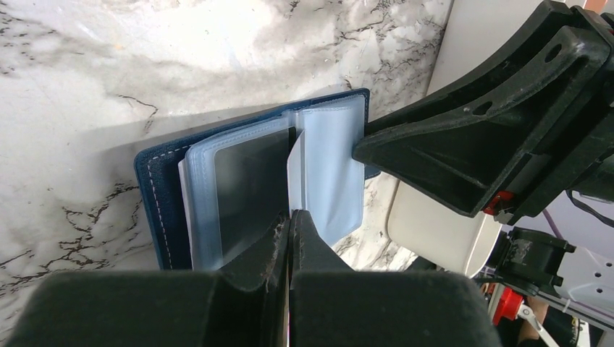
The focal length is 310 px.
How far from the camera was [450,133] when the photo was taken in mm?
166

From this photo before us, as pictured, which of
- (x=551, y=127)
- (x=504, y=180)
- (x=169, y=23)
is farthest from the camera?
(x=504, y=180)

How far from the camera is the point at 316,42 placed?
169 millimetres

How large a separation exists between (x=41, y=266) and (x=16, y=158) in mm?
39

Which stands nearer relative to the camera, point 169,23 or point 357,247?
point 169,23

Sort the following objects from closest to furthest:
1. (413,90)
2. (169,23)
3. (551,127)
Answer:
(169,23) < (551,127) < (413,90)

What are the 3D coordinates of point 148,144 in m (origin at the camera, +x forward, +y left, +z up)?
(0.122, 0.063, 0.013)

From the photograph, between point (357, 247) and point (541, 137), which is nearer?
point (541, 137)

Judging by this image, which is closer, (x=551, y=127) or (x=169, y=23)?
(x=169, y=23)

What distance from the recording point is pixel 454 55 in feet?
0.867

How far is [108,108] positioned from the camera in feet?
0.356

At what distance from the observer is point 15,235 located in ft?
0.329

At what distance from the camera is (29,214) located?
10.1 centimetres

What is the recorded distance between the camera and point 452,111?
0.531 feet

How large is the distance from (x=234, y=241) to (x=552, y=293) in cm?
46.0

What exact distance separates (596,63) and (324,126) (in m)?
0.116

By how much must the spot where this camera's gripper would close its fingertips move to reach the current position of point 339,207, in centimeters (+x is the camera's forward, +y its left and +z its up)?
(5.5, -2.6, -0.1)

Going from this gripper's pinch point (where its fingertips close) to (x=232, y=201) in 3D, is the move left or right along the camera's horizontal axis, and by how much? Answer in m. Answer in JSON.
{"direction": "left", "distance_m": 0.025}

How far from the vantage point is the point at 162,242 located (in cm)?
11.6

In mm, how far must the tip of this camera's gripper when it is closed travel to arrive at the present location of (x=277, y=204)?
12

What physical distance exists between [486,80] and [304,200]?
11.9 cm

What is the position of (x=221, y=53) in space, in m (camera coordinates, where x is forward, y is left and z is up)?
(0.132, 0.037, 0.053)

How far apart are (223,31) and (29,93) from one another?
7.0cm

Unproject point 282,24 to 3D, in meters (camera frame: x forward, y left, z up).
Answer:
(0.150, 0.013, 0.074)

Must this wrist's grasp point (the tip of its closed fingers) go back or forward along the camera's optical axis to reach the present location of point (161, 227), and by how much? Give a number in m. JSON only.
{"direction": "back", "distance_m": 0.035}

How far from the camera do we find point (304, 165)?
168 mm

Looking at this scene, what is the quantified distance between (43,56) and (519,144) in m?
0.187
